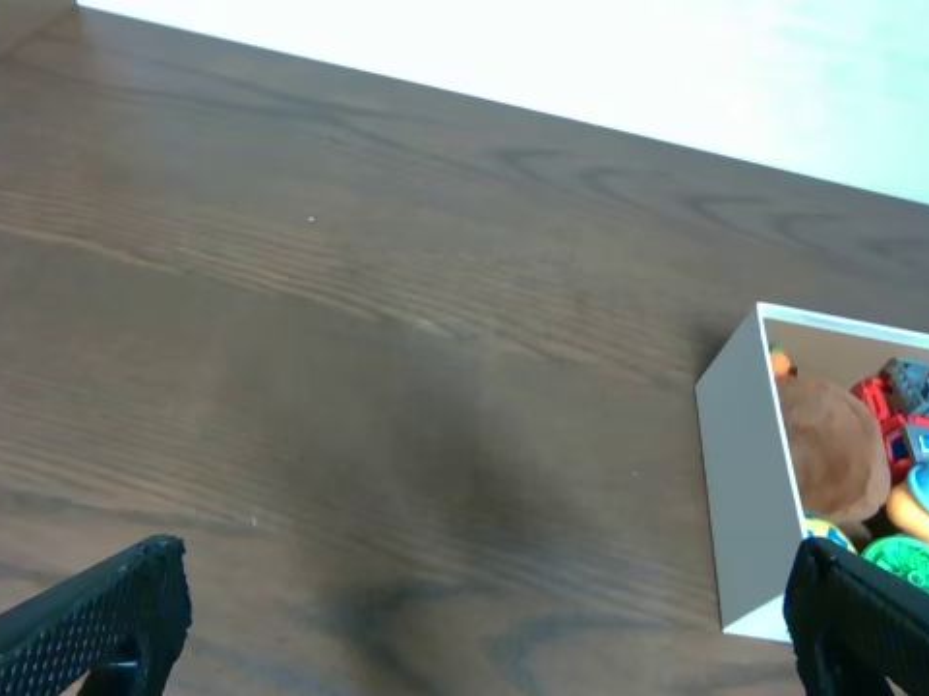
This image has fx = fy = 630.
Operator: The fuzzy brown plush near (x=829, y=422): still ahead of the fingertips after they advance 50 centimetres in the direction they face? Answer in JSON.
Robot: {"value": false}
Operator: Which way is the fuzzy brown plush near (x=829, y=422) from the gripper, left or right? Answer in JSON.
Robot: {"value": "right"}
